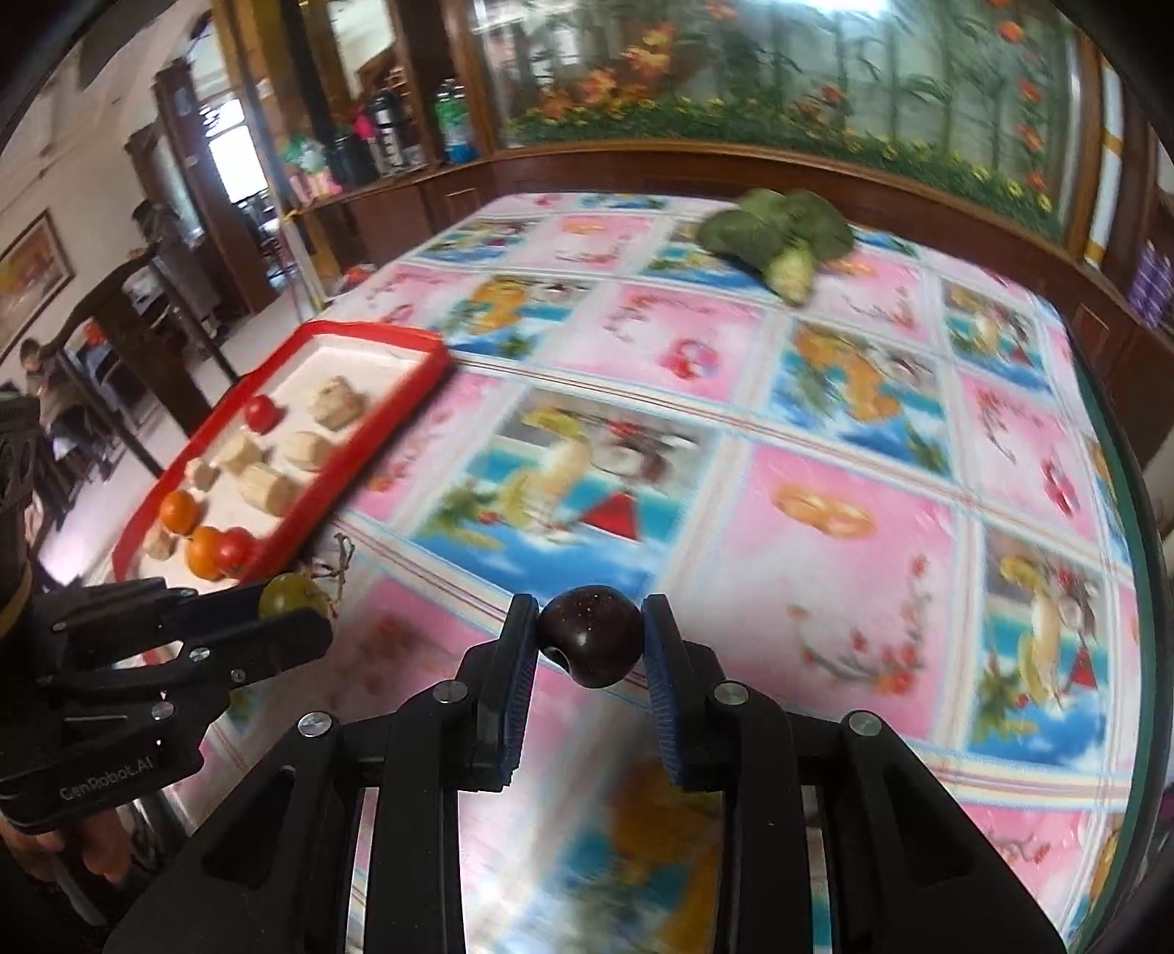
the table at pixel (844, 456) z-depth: 0.21 meters
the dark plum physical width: 0.03 meters
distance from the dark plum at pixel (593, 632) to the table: 0.18 meters
